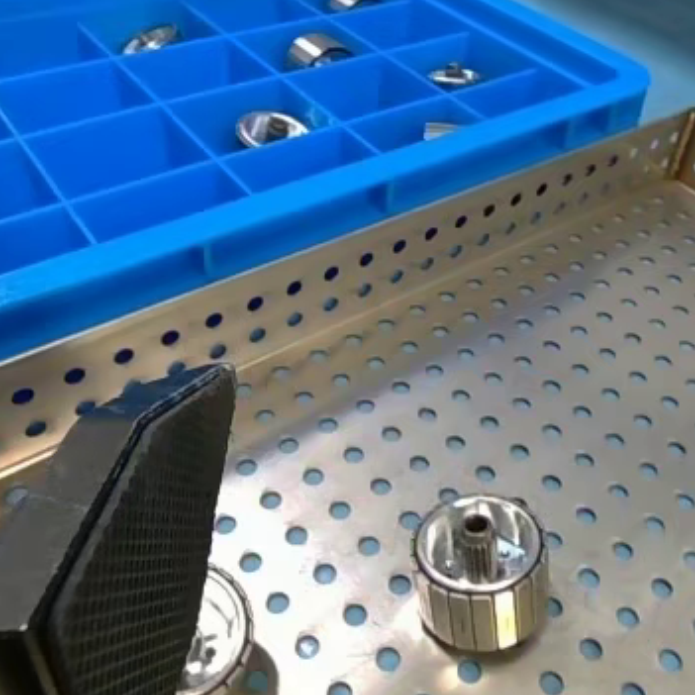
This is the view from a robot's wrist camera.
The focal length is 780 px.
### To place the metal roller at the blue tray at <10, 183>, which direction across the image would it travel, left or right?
left

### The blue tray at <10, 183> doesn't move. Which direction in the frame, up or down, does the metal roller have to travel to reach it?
up

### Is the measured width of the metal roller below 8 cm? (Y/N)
Y.

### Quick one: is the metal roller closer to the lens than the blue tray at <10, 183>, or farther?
closer

